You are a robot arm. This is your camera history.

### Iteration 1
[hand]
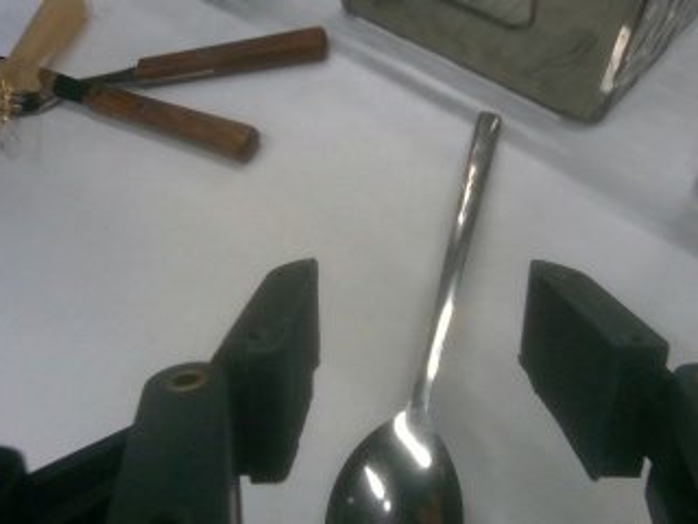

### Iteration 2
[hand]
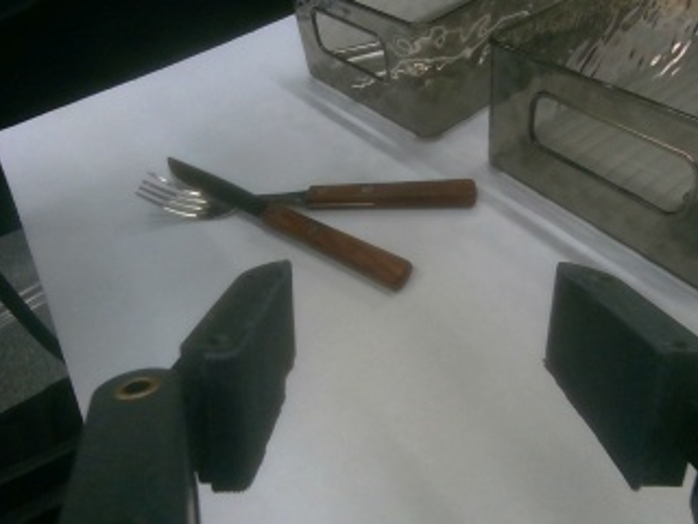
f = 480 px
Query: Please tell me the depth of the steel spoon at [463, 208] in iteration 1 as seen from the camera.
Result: The distance from the camera to the steel spoon at [463, 208] in iteration 1 is 17.9 cm.
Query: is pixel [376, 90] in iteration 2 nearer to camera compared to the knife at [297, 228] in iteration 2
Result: No
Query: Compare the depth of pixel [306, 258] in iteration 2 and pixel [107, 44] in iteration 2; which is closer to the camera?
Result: Checking pixel [306, 258] in iteration 2 against pixel [107, 44] in iteration 2, the one with less depth is pixel [306, 258] in iteration 2.
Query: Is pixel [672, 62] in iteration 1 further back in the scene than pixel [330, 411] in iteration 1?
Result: Yes
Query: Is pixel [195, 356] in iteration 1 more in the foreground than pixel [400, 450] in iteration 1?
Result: No
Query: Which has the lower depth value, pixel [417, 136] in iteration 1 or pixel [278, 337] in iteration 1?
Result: Of pixel [417, 136] in iteration 1 and pixel [278, 337] in iteration 1, the camera is closer to pixel [278, 337] in iteration 1.
